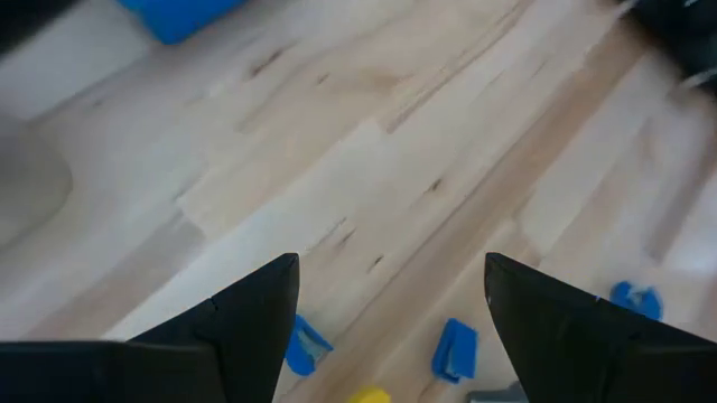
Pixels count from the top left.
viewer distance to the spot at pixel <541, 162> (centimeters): 30.9
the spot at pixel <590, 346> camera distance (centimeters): 6.4
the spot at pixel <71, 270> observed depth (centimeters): 20.6
